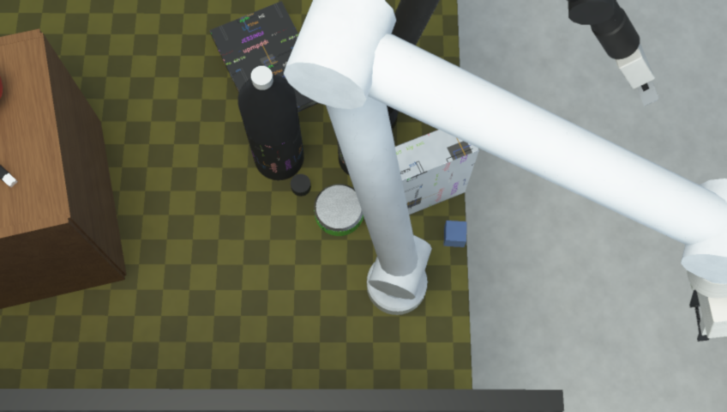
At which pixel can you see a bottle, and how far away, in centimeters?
(272, 124), 133.4 centimeters

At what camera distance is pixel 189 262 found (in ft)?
4.942

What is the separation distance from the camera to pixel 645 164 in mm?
842

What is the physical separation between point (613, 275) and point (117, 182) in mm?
1231

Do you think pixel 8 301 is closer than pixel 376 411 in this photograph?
No

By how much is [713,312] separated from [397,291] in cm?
50.2

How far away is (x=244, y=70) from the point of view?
5.261 ft

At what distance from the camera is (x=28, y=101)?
1257mm

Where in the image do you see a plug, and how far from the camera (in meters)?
(7, 177), 1.207 meters

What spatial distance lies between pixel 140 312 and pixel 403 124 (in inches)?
21.97

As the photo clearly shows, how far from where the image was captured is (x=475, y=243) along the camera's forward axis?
2.202 metres

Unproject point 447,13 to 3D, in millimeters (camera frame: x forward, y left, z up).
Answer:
(1666, -158, 360)

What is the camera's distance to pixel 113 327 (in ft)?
4.821

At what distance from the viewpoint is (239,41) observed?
1.623 m

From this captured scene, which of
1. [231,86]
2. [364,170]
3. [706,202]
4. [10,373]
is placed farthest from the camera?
[231,86]

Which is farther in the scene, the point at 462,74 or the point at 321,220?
the point at 321,220

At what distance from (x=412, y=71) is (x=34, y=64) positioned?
0.726 metres

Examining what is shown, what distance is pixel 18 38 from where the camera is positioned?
4.229ft

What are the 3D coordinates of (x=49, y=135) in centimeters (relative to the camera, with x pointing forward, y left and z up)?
(124.1, 43.8, 9.8)
